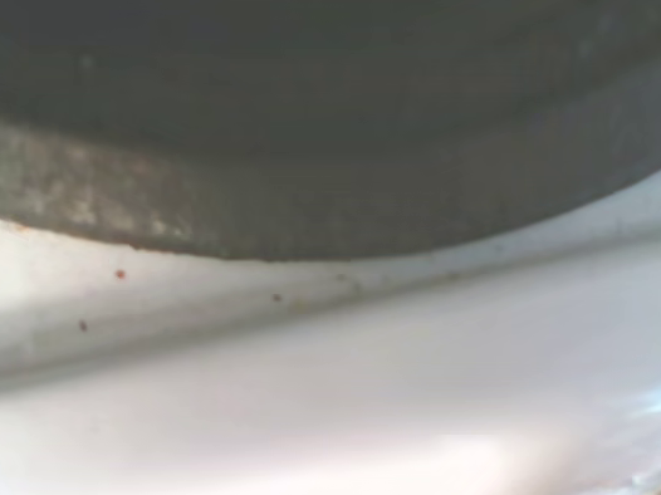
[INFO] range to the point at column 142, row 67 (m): 0.10
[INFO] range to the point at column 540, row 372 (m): 0.10
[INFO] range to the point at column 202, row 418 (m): 0.09
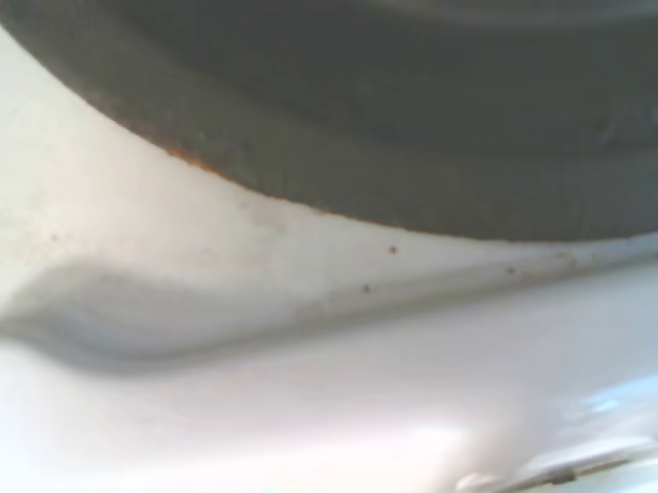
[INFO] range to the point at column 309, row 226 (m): 0.11
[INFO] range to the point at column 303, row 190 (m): 0.10
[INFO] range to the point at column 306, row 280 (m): 0.11
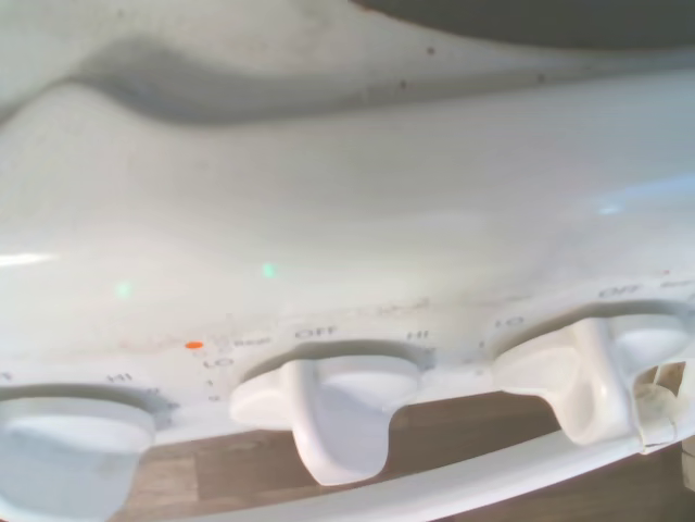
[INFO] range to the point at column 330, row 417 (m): 0.15
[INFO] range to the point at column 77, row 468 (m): 0.16
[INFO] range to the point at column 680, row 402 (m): 0.26
